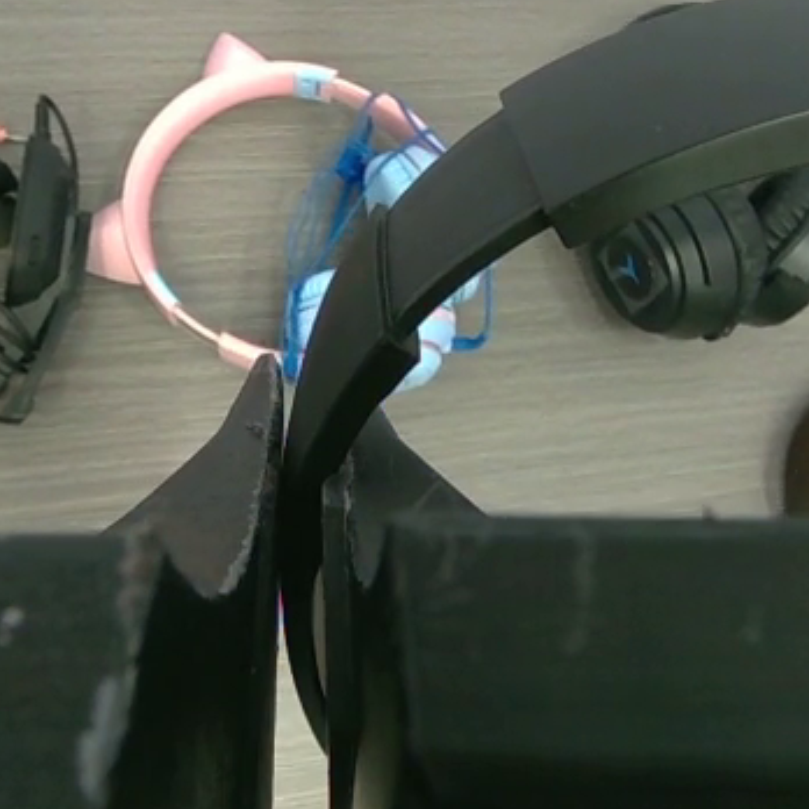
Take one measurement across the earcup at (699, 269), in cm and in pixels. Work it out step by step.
Actual span ≈ 9.0 cm
Edge pixels: (610, 303), (765, 245)
Span in pixels = √((765 − 610)² + (303 − 245)²) = 165 px
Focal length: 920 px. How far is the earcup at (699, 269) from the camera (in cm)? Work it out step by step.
Depth = focal length × actual span / span in pixels = 920 × 9.0 / 165 = 50.2 cm
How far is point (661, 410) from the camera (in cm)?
54.6
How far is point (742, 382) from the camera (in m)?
0.561
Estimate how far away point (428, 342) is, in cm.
45.8
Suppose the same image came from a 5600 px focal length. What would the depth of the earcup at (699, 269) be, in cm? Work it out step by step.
Depth = focal length × actual span / span in pixels = 5600 × 9.0 / 165 = 305.5 cm
